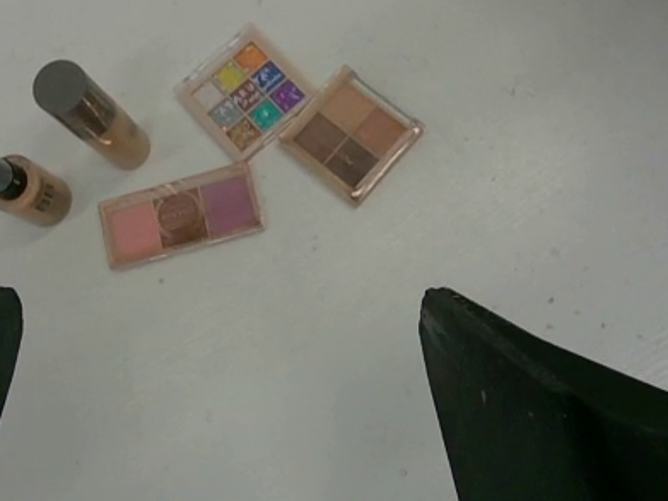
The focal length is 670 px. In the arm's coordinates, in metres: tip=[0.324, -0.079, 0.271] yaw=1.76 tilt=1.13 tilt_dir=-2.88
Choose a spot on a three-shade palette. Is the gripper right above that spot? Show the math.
Three-shade palette: pixel (207, 209)
Where the gripper would land: (308, 359)
Error right in the image ≈ -0.062 m
Error up in the image ≈ 0.096 m
Image right, in the arm's axes = (cos(yaw), sin(yaw)) = (cos(1.76), sin(1.76)) = (-0.188, 0.982)
Image up, in the arm's axes = (-sin(yaw), cos(yaw)) = (-0.982, -0.188)
Move = error right * image right + error up * image up = -0.062 * (-0.188, 0.982) + 0.096 * (-0.982, -0.188) = (-0.083, -0.079) m
Target = tip + move = (0.324, -0.079) + (-0.083, -0.079) = (0.241, -0.158) m
Length of the move = sqrt((-0.083)^2 + (-0.079)^2) = 0.115 m
Lined up (within 0.02 m)? 0.115 >= 0.02, so no
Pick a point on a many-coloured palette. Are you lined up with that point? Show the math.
Many-coloured palette: pixel (245, 91)
Where the gripper would land: (308, 359)
Error right in the image ≈ -0.036 m
Error up in the image ≈ 0.176 m
Image right, in the arm's axes = (cos(yaw), sin(yaw)) = (cos(1.76), sin(1.76)) = (-0.188, 0.982)
Image up, in the arm's axes = (-sin(yaw), cos(yaw)) = (-0.982, -0.188)
Move = error right * image right + error up * image up = -0.036 * (-0.188, 0.982) + 0.176 * (-0.982, -0.188) = (-0.166, -0.068) m
Target = tip + move = (0.324, -0.079) + (-0.166, -0.068) = (0.158, -0.147) m
Length of the move = sqrt((-0.166)^2 + (-0.068)^2) = 0.179 m
Lined up (within 0.02 m)? 0.179 >= 0.02, so no
